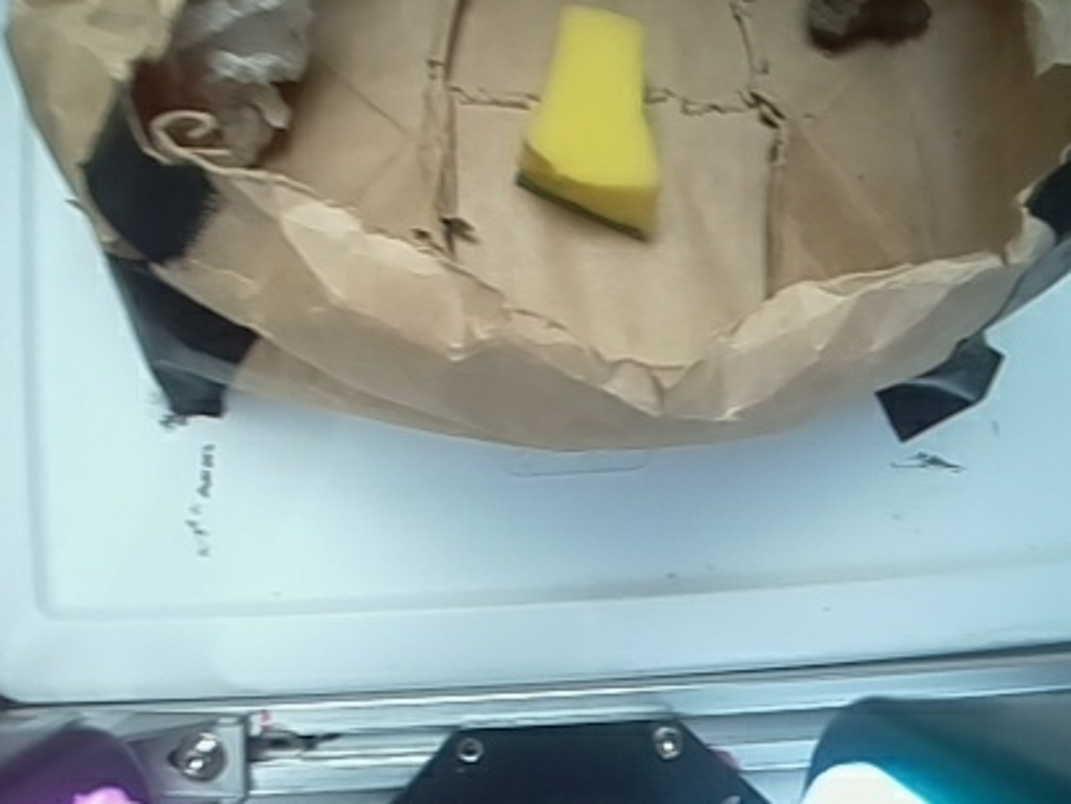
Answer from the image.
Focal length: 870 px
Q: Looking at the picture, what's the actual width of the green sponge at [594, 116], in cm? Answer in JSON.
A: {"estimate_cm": 3.4}
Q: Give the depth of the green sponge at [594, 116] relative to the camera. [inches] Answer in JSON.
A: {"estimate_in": 10.1}
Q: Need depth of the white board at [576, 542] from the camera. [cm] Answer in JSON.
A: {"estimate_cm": 27.7}
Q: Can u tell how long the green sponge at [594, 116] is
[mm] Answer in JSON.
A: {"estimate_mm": 61}
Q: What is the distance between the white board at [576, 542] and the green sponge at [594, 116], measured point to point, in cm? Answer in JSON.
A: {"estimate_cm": 13.0}
